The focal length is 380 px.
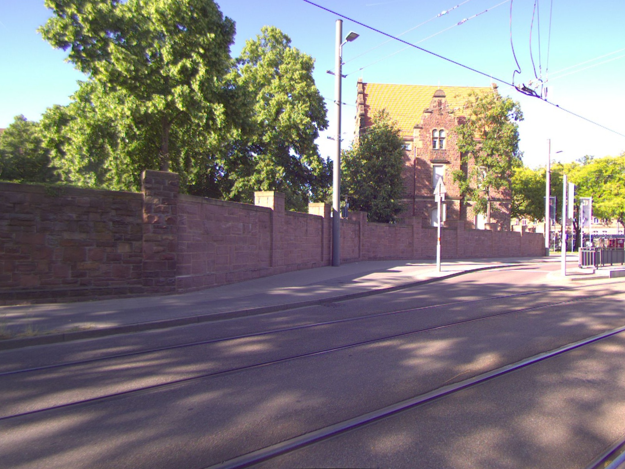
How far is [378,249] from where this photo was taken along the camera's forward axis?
22.2 metres

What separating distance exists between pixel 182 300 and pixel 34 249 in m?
3.06

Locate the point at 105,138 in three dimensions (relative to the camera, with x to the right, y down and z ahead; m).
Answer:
(-7.88, -3.51, 15.33)

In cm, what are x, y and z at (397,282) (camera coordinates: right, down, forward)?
(267, 146, 1192)

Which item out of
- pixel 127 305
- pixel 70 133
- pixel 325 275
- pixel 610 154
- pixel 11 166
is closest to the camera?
pixel 127 305

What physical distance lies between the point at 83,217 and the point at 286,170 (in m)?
25.6

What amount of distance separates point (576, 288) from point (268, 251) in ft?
32.3

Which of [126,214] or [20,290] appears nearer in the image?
[20,290]

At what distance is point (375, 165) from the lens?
25.5 meters

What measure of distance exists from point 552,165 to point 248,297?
61960mm

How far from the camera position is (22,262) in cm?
804

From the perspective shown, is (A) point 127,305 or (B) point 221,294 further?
(B) point 221,294

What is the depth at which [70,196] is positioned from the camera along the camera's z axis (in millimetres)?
8429

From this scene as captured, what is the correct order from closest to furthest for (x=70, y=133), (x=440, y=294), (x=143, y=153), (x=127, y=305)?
(x=127, y=305)
(x=440, y=294)
(x=70, y=133)
(x=143, y=153)

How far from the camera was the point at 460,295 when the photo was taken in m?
10.0

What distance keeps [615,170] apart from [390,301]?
53428mm

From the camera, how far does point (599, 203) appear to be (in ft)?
147

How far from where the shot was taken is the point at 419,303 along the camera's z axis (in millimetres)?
8949

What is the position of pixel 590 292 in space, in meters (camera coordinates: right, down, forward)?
(8.11, 1.62, 10.67)

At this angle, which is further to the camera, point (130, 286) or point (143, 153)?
point (143, 153)

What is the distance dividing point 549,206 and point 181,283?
43.9m

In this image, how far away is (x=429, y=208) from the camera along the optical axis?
4268 centimetres

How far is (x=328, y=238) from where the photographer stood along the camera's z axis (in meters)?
17.5
